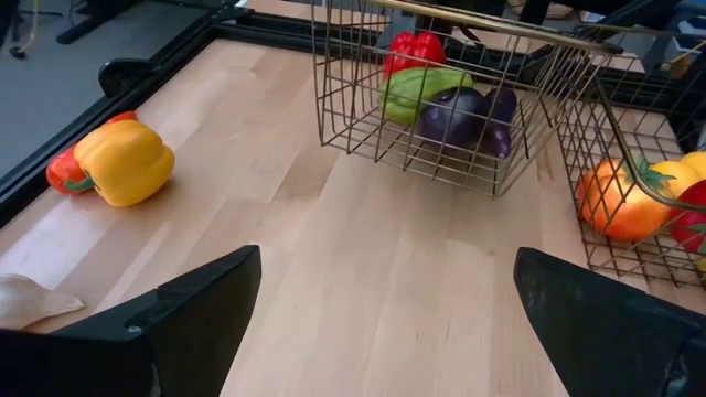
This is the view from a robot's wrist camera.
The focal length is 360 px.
Q1. Need the vertical delta between the gripper's pointing axis and the white garlic bulb near column 30, row 303 in end-effector coordinates. (in metres) Number only. Positive means up.
A1. -0.111

Q2. Determine the left-right offset of the yellow pepper near column 124, row 156 from the fingertips. (in metres) Number only. Use signs: + is right.
A2. -0.231

Q3. Would a move to the left bring the gripper in line with the white garlic bulb near column 30, row 303?
A3. Yes

